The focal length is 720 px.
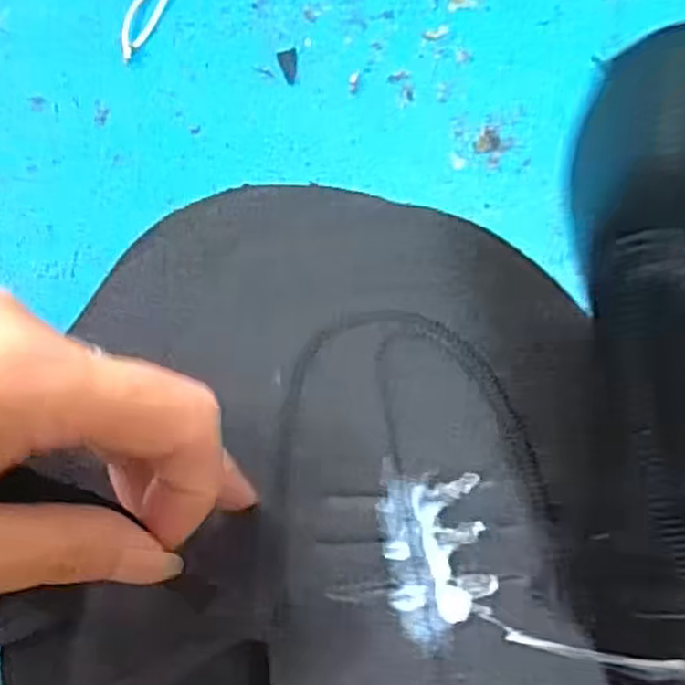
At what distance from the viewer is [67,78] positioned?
11.02 inches

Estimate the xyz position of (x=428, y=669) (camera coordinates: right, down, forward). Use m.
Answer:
(0.023, 0.087, 0.190)

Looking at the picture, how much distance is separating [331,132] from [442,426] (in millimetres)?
124

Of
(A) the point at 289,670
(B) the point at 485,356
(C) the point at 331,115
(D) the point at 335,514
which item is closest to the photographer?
(A) the point at 289,670

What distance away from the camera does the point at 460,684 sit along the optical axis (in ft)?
0.62

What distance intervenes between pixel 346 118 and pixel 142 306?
0.356 ft

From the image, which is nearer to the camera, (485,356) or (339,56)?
(485,356)

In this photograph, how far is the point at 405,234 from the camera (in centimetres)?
24.3

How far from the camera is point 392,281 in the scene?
238mm

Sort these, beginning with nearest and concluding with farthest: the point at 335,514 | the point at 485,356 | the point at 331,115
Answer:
the point at 335,514, the point at 485,356, the point at 331,115

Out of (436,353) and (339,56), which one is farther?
(339,56)

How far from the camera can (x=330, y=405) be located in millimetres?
225

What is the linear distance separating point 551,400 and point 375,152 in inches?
4.50

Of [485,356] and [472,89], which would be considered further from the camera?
[472,89]

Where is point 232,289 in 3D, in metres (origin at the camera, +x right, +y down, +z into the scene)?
(-0.036, -0.017, 0.232)

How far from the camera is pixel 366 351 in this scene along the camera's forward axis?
231 mm

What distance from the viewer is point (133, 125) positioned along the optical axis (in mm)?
278

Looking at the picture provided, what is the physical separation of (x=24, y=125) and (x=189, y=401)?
7.21 inches

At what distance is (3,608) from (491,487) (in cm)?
15.9

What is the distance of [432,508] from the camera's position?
0.702ft

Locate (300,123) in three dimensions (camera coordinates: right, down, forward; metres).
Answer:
(-0.018, -0.080, 0.284)

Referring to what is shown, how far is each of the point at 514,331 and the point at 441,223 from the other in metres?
0.04

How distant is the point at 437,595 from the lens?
20.2cm
